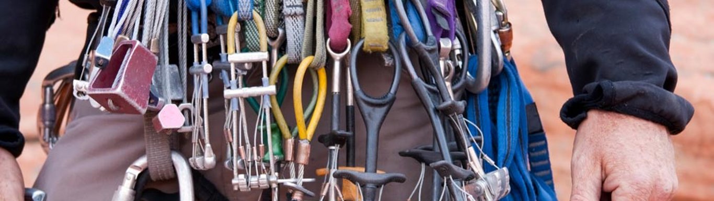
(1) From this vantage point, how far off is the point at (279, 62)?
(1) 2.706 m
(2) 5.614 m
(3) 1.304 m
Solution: 3
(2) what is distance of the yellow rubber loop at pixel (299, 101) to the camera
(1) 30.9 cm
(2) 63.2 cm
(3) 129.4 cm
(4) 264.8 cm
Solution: 3
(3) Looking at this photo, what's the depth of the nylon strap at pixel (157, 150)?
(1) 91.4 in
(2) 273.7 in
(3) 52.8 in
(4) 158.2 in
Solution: 3
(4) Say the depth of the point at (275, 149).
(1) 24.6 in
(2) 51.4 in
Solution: 2
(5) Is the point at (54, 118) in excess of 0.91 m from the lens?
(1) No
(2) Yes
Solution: 2
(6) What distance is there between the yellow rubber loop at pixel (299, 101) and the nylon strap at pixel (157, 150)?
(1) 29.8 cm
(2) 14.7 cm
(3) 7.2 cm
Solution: 2
